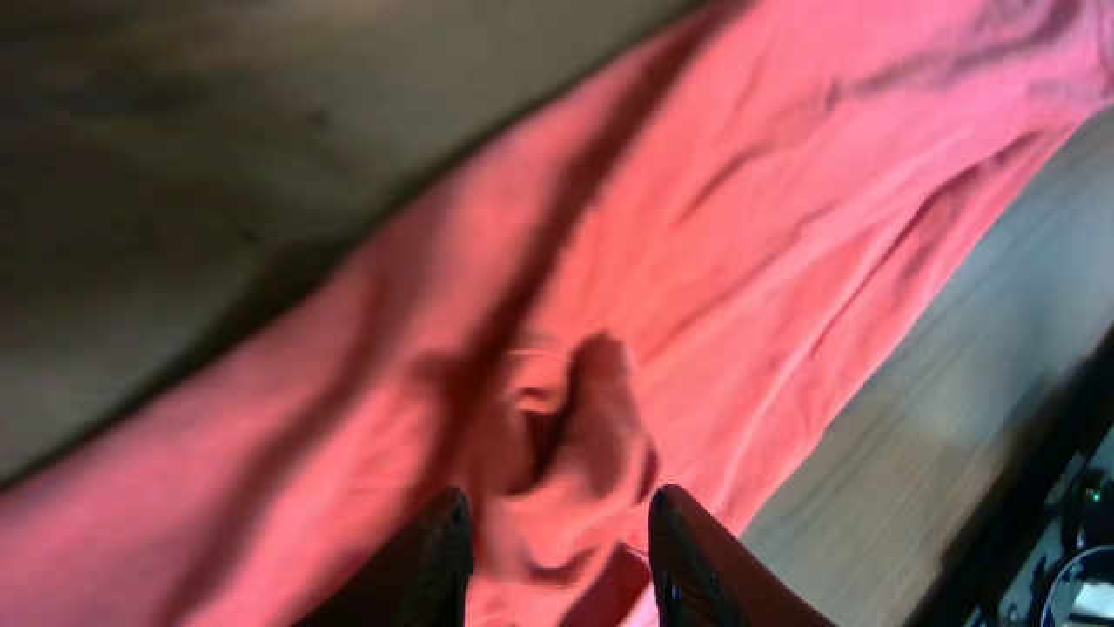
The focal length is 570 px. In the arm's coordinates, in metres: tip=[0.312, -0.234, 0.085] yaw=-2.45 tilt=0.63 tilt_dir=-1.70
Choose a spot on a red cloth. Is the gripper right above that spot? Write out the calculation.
Red cloth: pixel (733, 209)
Spot straight below the gripper: (427, 418)
Error right in the picture ~ 0.114 m
Error up in the picture ~ 0.069 m
Picture right, in the arm's axes = (cos(yaw), sin(yaw)) = (cos(-2.45), sin(-2.45)) = (-0.770, -0.638)
Picture up, in the arm's axes = (-sin(yaw), cos(yaw)) = (0.638, -0.770)
Move = error right * picture right + error up * picture up = 0.114 * (-0.770, -0.638) + 0.069 * (0.638, -0.770) = (-0.044, -0.126) m
Goal = tip + move = (0.312, -0.234) + (-0.044, -0.126) = (0.268, -0.360) m
Distance to move = sqrt((-0.044)**2 + (-0.126)**2) = 0.133 m
Lined up (within 0.02 m)? 0.133 >= 0.02, so no
